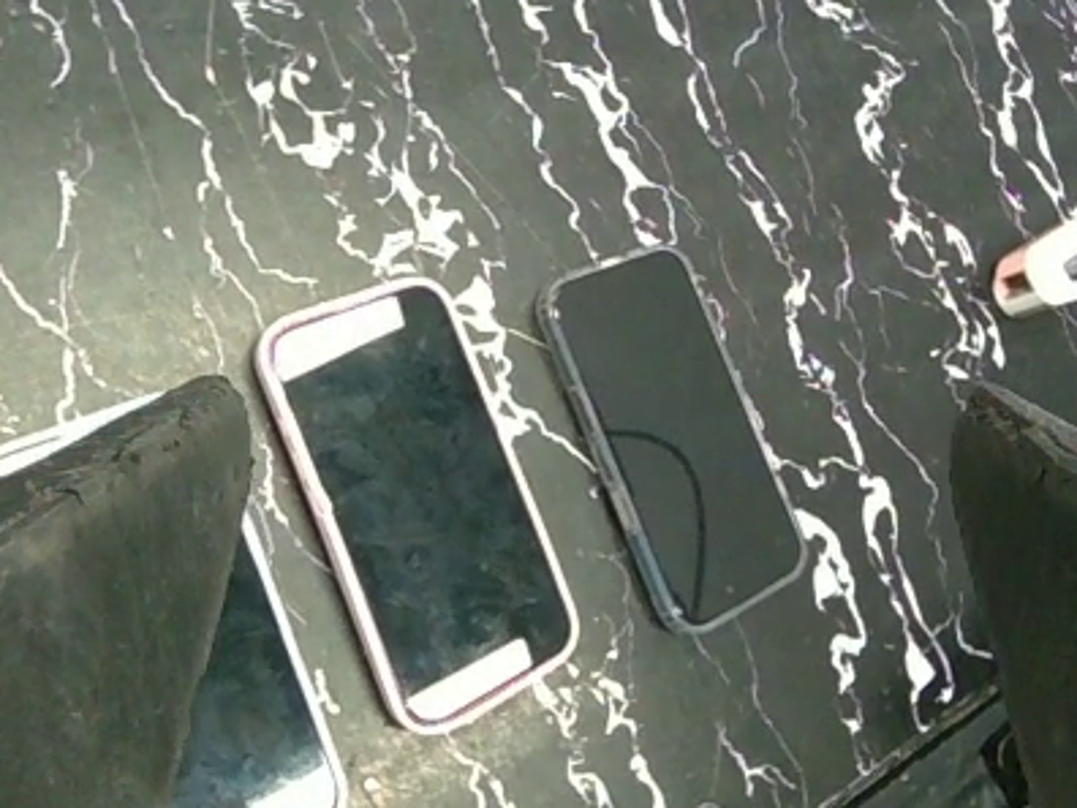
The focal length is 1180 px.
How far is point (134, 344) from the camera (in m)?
0.39
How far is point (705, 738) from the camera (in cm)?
46.0
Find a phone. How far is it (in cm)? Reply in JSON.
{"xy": [409, 474], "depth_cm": 41.5}
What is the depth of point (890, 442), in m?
0.55
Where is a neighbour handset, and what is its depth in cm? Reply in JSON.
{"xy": [257, 787], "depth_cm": 36.3}
